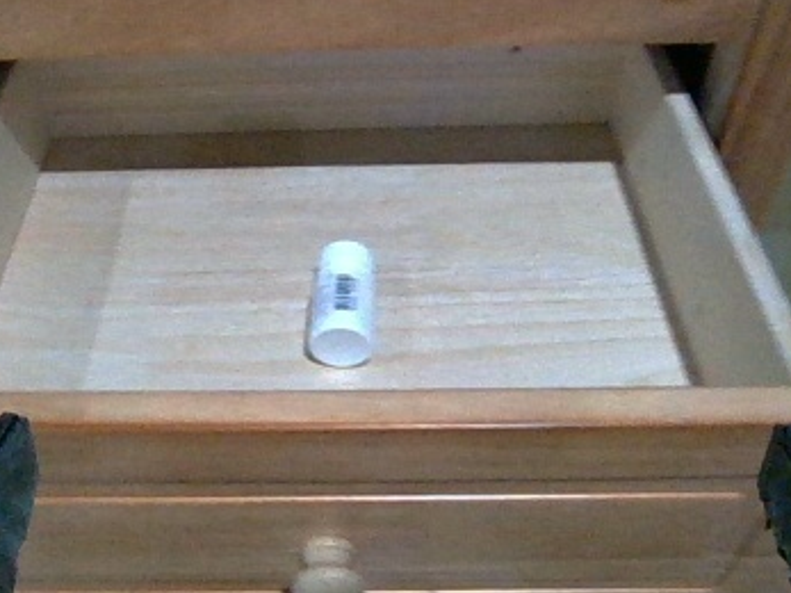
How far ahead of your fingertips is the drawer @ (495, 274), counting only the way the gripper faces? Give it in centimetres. ~30 cm
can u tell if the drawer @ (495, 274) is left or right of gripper right
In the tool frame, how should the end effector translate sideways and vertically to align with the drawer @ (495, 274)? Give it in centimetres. 8 cm right / 16 cm down
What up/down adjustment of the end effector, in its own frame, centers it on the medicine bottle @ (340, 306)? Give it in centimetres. 14 cm down
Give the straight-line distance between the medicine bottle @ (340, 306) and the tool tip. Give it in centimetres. ~29 cm
